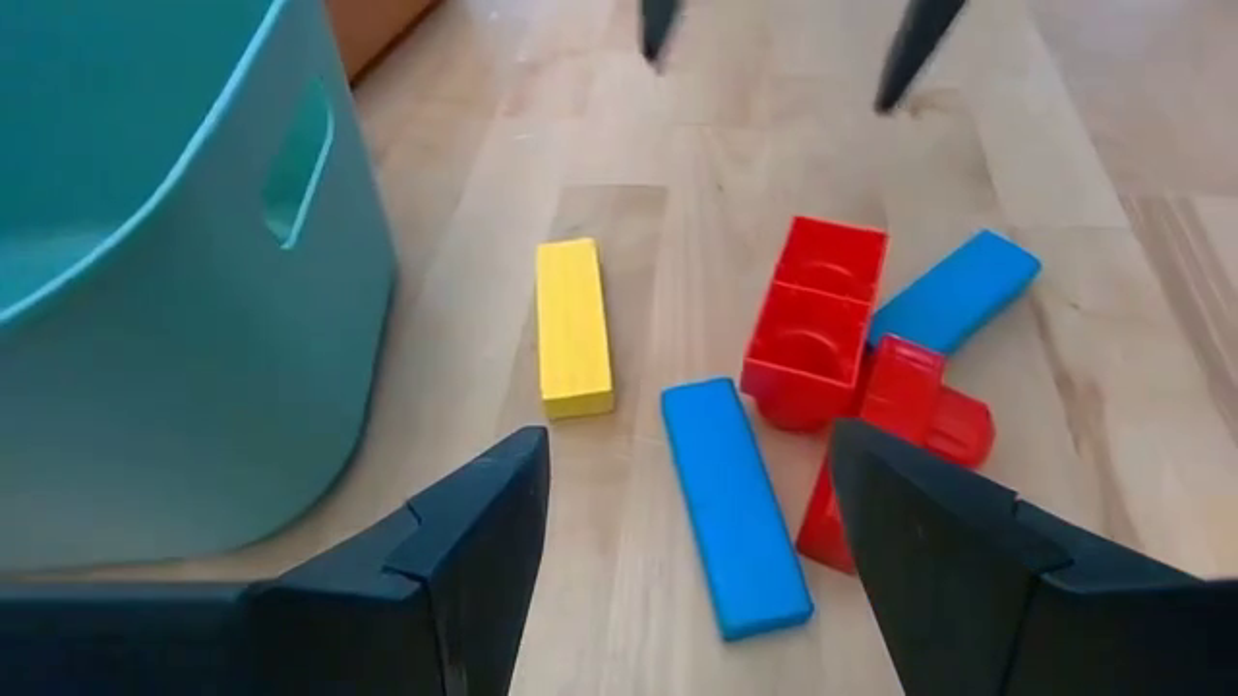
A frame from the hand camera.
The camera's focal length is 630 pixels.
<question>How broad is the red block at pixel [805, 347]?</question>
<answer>Around 3.0 cm, I'd say.</answer>
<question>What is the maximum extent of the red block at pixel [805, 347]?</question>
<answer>around 6.8 cm</answer>
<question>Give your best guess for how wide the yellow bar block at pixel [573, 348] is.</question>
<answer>2.3 cm</answer>
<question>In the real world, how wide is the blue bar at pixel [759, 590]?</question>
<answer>It's about 2.4 cm across.</answer>
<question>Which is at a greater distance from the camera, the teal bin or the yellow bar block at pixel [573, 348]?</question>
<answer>The yellow bar block.</answer>
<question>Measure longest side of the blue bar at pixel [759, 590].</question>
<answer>It's 7.5 cm long.</answer>
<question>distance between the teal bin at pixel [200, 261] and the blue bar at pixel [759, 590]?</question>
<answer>My estimate is 15.3 cm.</answer>
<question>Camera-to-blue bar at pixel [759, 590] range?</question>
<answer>Somewhere near 16.5 cm.</answer>
